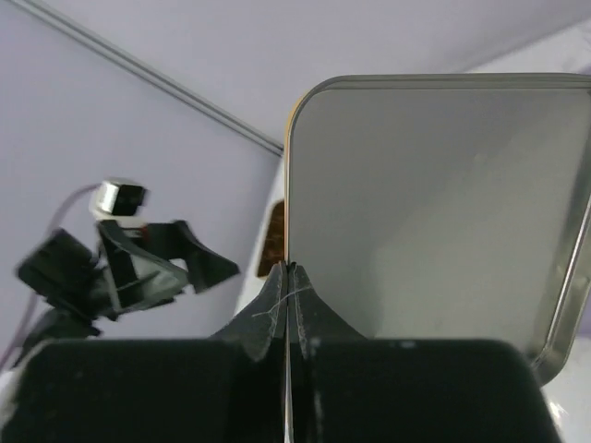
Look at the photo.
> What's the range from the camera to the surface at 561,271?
17.8 centimeters.
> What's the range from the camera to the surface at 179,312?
89.0 centimeters.
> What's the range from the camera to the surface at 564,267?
17.7 centimeters.
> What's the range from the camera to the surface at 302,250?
15.2 centimeters.
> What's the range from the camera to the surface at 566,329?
18.4 centimeters.
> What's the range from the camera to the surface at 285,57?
69.1 centimeters.
